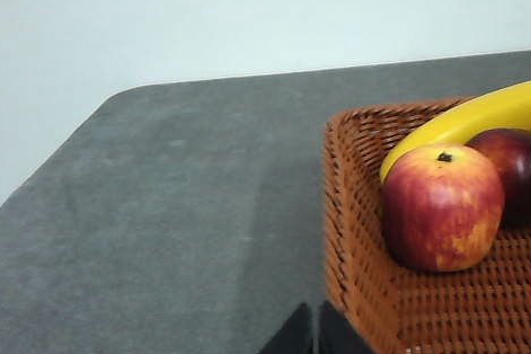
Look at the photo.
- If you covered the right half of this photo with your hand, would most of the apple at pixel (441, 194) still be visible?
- No
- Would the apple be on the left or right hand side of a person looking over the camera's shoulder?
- Right
